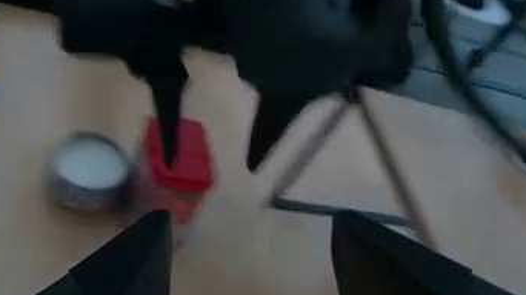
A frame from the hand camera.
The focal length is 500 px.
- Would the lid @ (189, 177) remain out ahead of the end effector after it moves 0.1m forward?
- Yep
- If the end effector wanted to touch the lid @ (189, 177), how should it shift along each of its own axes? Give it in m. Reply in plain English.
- It's 0.022m left, 0.082m down and 0.211m forward in the gripper's frame.
